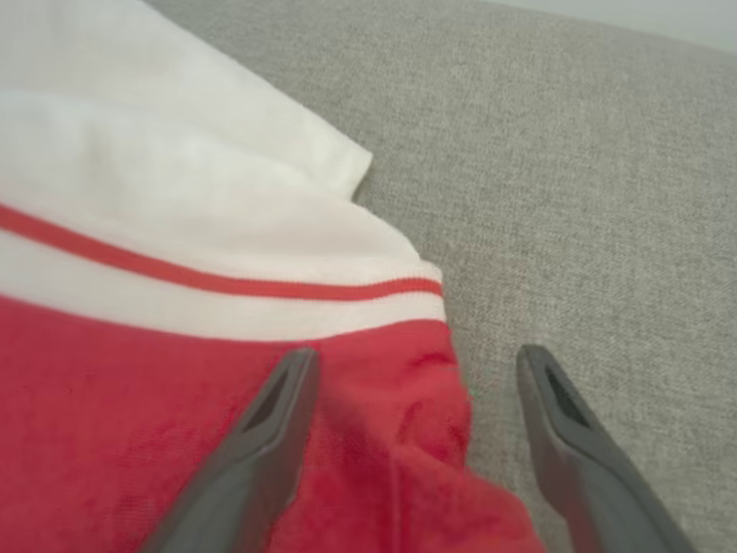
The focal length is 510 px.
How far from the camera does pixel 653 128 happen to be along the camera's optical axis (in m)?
0.161

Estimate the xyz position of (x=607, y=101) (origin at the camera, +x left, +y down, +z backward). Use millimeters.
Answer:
(-82, -60, -172)

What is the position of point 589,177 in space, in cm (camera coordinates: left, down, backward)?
(-6.5, -2.9, -14.6)

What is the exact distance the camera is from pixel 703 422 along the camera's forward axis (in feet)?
0.319

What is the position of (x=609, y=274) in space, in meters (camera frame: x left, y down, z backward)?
(-0.061, -0.001, -0.122)

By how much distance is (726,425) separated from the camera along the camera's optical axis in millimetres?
96

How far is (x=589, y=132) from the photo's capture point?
160 mm

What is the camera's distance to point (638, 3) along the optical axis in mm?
343

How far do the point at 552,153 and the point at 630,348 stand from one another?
70 mm

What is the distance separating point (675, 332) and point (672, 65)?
12.9cm

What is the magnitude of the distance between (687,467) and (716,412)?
0.016 meters

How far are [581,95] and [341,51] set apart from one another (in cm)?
8.7

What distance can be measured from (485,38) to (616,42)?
5.3cm

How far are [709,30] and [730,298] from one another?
1.037 feet

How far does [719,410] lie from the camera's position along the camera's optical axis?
99 millimetres

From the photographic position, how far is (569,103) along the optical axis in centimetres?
17.0

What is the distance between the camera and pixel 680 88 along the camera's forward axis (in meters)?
0.177

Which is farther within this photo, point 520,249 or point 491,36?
point 491,36

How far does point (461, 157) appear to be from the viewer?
152 mm
